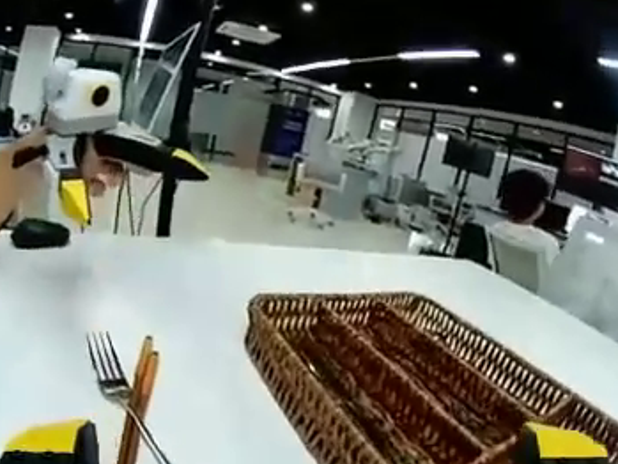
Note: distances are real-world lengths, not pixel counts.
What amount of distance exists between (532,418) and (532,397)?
8.9cm

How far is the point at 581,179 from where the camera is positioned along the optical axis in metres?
2.340

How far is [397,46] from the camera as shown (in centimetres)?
466.2

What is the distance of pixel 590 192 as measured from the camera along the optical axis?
2.266 metres

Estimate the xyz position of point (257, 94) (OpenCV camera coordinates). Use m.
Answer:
(-0.785, -2.154, 5.547)

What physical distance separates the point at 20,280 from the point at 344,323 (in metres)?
0.386

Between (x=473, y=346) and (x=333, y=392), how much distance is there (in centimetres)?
19.7

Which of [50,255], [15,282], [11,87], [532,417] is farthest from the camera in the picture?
[11,87]

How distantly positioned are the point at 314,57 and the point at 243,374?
230.27 inches

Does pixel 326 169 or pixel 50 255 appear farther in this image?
pixel 326 169

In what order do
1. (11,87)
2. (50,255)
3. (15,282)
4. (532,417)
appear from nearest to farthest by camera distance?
(532,417) < (15,282) < (50,255) < (11,87)

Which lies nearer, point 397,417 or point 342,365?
point 397,417

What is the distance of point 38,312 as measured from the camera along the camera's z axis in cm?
30.8

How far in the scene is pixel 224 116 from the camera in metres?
5.471

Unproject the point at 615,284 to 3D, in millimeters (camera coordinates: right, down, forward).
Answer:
(786, 113, 715)

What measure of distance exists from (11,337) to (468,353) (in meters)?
0.493

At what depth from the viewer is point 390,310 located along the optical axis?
422 millimetres

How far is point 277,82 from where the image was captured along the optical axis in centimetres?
557.7

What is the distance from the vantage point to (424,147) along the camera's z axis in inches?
214.27

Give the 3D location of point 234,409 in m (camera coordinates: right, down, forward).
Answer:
(-0.059, 0.139, 0.267)

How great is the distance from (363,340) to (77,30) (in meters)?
6.492

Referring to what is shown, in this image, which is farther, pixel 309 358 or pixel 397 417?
pixel 309 358

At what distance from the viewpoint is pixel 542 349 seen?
0.512 metres
